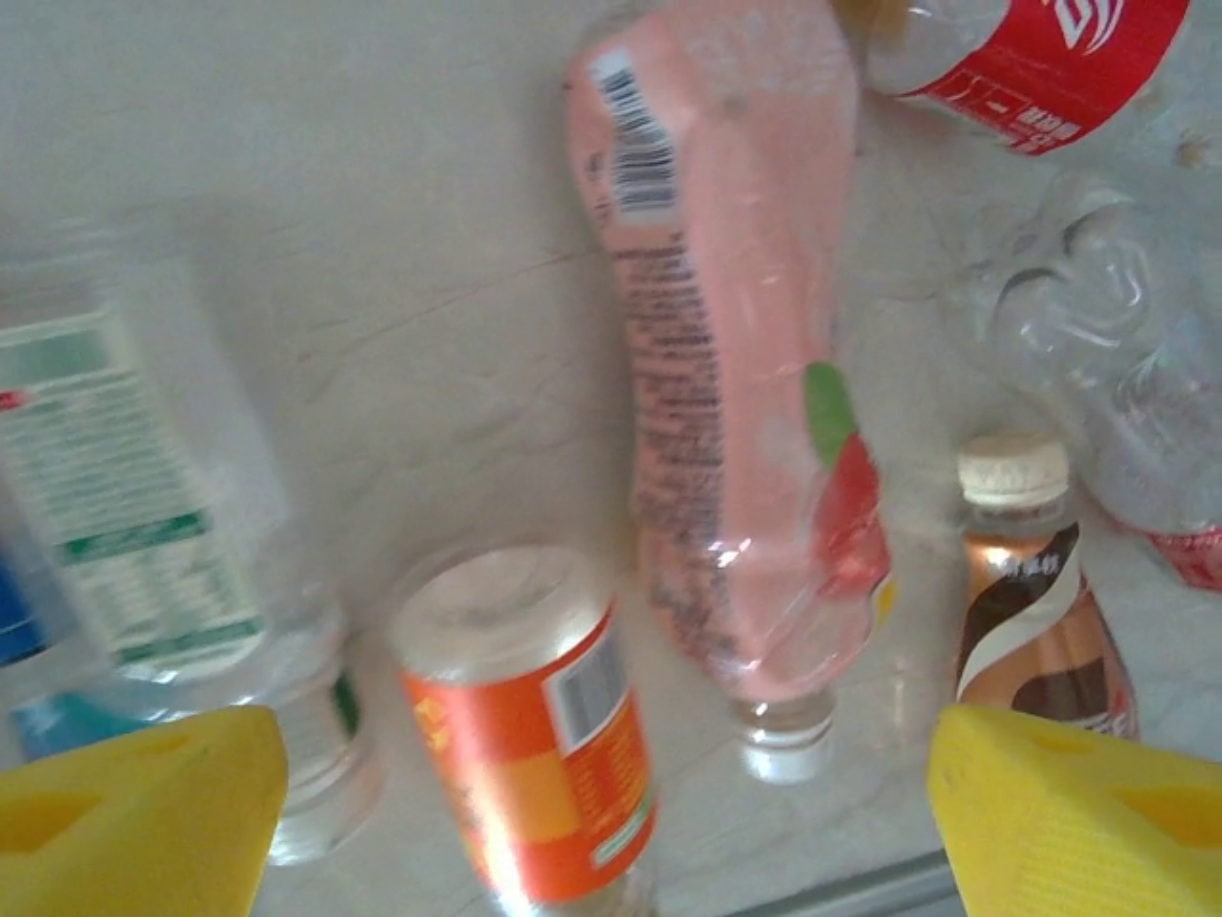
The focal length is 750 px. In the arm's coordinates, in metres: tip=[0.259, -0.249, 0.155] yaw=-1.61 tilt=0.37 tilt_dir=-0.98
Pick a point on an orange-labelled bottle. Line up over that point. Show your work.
Orange-labelled bottle: pixel (537, 734)
Going straight down, the gripper lands at: (462, 479)
Offset right in the picture ≈ 0.007 m
Offset up in the picture ≈ -0.047 m
Picture right, in the arm's axes = (cos(yaw), sin(yaw)) = (cos(-1.61), sin(-1.61)) = (-0.039, -0.999)
Picture up, in the arm's axes = (-sin(yaw), cos(yaw)) = (0.999, -0.039)
Move = offset right × picture right + offset up × picture up = 0.007 × (-0.039, -0.999) + (-0.047) × (0.999, -0.039) = (-0.047, -0.005) m
New position = tip + move = (0.259, -0.249) + (-0.047, -0.005) = (0.212, -0.254) m
Length of the move = √((-0.047)² + (-0.005)²) = 0.047 m
Lined up before the move (within 0.02 m)? 0.047 ≥ 0.02, so no
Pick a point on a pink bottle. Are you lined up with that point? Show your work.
Pink bottle: pixel (745, 365)
Going straight down, the gripper lands at: (462, 479)
Offset right in the picture ≈ 0.055 m
Offset up in the picture ≈ 0.038 m
Picture right, in the arm's axes = (cos(yaw), sin(yaw)) = (cos(-1.61), sin(-1.61)) = (-0.039, -0.999)
Picture up, in the arm's axes = (-sin(yaw), cos(yaw)) = (0.999, -0.039)
Move = offset right × picture right + offset up × picture up = 0.055 × (-0.039, -0.999) + 0.038 × (0.999, -0.039) = (0.036, -0.056) m
New position = tip + move = (0.259, -0.249) + (0.036, -0.056) = (0.295, -0.305) m
Length of the move = √(0.036² + (-0.056)²) = 0.067 m
Lined up (within 0.02 m)? 0.067 ≥ 0.02, so no
